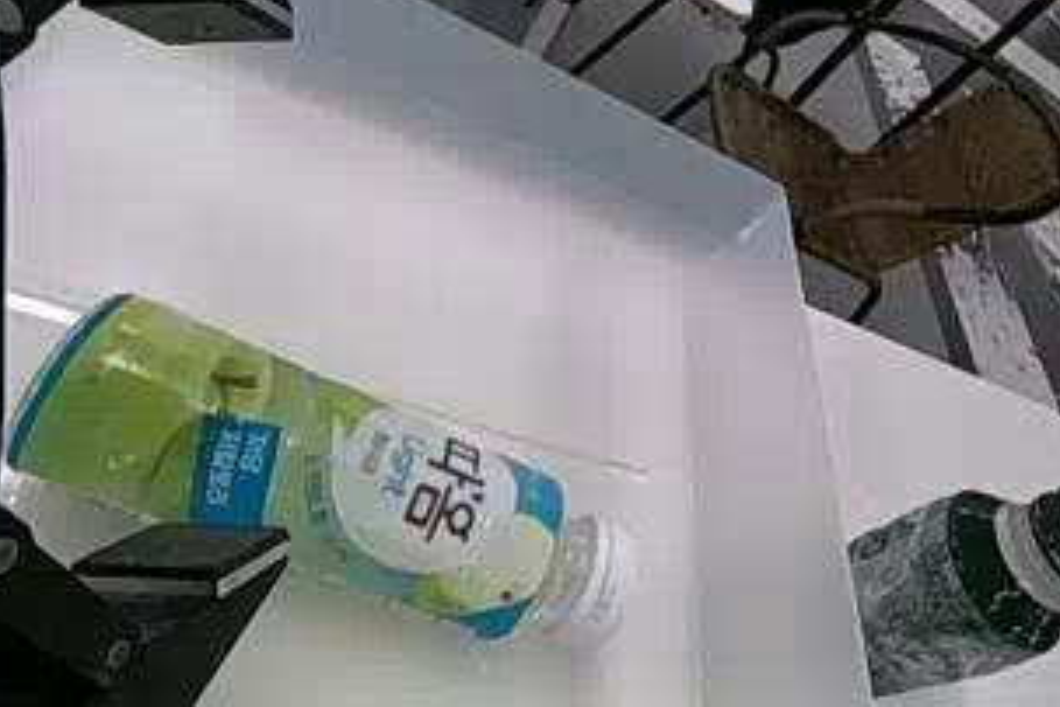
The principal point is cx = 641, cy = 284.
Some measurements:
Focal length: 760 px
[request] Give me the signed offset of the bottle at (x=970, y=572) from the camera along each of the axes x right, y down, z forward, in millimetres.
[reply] (129, 113, 295)
